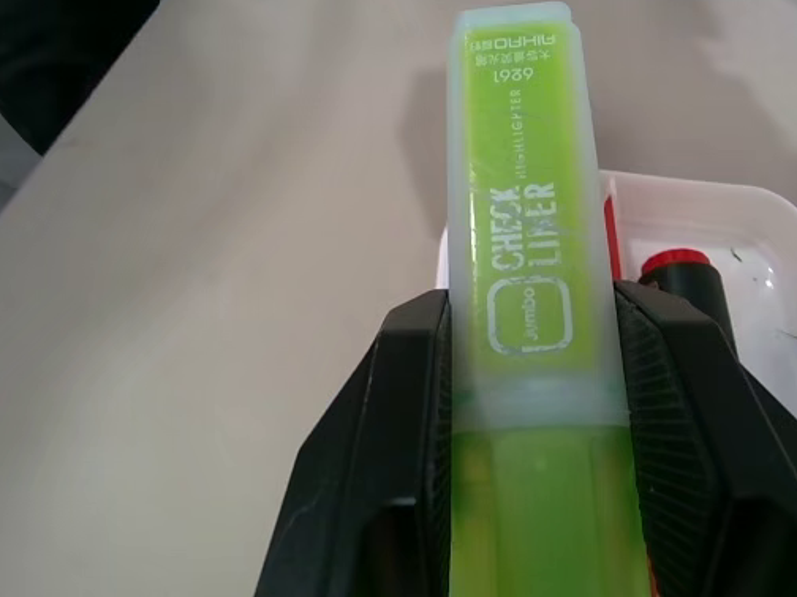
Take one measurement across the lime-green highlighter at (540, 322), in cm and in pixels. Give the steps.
True size ~ 2.4 cm
Edge pixels: (453, 322), (617, 322)
Size in pixels = 617 - 453 = 164 px
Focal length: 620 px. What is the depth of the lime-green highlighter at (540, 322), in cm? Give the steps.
Depth = focal length * true size / size in pixels = 620 * 2.4 / 164 = 9.1 cm
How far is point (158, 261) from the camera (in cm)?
14.9
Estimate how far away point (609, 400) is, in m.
0.086
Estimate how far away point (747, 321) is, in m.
0.155
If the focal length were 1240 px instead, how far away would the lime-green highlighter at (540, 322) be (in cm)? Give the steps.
Depth = focal length * true size / size in pixels = 1240 * 2.4 / 164 = 18.1 cm
